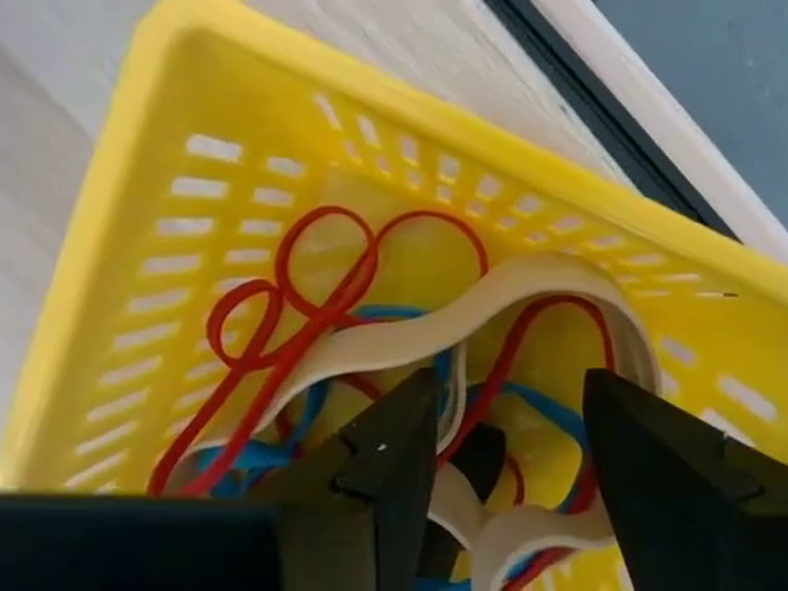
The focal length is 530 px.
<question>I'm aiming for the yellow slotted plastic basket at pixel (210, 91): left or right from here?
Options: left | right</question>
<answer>left</answer>
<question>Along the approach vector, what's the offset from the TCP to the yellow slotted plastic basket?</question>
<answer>0.012 meters</answer>
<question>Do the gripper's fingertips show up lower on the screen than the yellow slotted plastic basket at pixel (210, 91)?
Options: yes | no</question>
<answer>yes</answer>
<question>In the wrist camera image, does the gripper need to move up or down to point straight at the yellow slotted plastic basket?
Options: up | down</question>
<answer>up</answer>
